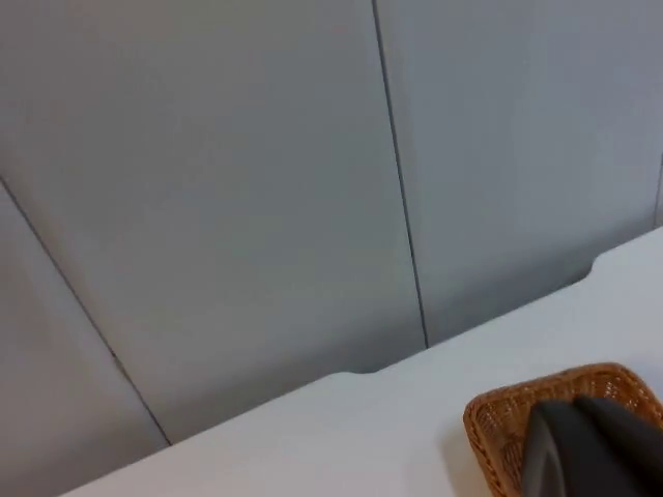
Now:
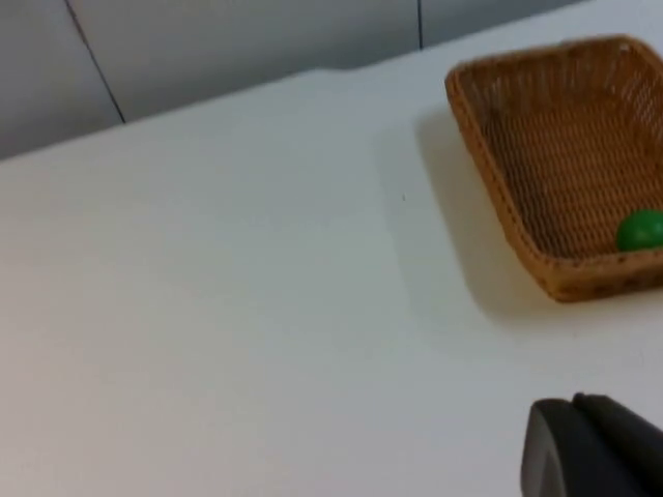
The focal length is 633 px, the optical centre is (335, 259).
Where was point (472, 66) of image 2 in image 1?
[486, 401]
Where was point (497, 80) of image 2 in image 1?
[510, 409]
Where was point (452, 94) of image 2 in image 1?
[470, 432]
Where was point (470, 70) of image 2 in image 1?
[485, 405]
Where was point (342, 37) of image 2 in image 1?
[357, 336]
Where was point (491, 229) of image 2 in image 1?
out of view
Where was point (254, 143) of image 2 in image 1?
[291, 465]
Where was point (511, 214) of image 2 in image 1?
out of view
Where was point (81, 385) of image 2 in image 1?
out of view
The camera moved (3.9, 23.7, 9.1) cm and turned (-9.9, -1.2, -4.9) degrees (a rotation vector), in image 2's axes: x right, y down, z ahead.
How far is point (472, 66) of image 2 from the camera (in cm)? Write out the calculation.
Match in image 1: (486, 401)
Lens distortion: small
With the camera's turn undone = (486, 401) rotated by (9.9, 1.2, 4.9) degrees = (488, 302)
Shift in y = 302 - 66 = 236 px
Pixels from centre = 302 - 259 = 43 px
Depth = (focal length * move down - pixels from centre * move ahead) / shift = (633 * 23.7 - 43 * 9.1) / 236 = (15002.1 - 391.3) / 236 = 14610.8 / 236 = 61.9 cm
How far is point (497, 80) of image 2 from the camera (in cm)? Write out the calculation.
Match in image 1: (510, 409)
Lens distortion: small
With the camera's turn undone = (510, 409) rotated by (9.9, 1.2, 4.9) degrees = (511, 312)
Shift in y = 312 - 80 = 232 px
Pixels from centre = 312 - 259 = 53 px
Depth = (focal length * move down - pixels from centre * move ahead) / shift = (633 * 23.7 - 53 * 9.1) / 232 = (15002.1 - 482.3) / 232 = 14519.8 / 232 = 62.6 cm
